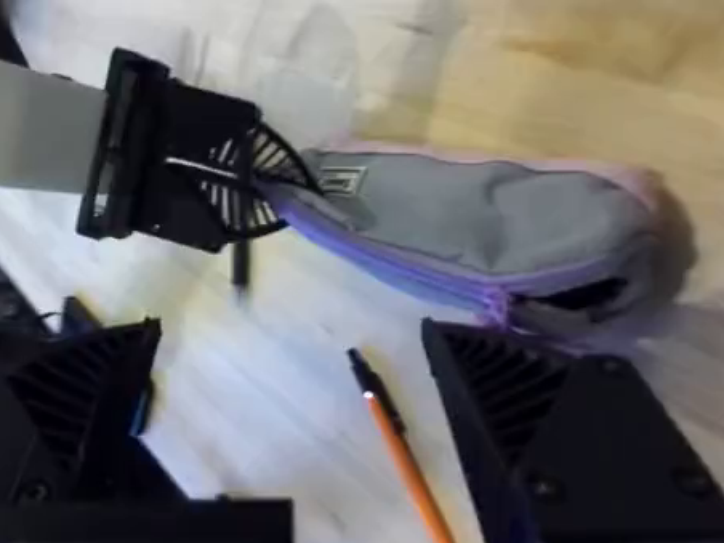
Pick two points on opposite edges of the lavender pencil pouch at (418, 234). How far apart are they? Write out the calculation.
True size ≈ 17.0 cm
Opposite edges: (292, 224), (653, 255)
Size in the image = √((653 - 292)² + (255 - 224)²) = 362 px
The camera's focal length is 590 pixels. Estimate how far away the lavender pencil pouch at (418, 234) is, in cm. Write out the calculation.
Depth = focal length · true size / size in the image = 590 · 17.0 / 362 = 27.7 cm
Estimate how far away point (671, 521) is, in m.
0.099
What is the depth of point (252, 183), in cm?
34.1
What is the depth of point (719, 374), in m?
0.270
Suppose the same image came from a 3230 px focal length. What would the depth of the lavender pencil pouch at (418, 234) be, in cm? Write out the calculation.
Depth = focal length · true size / size in the image = 3230 · 17.0 / 362 = 151.7 cm
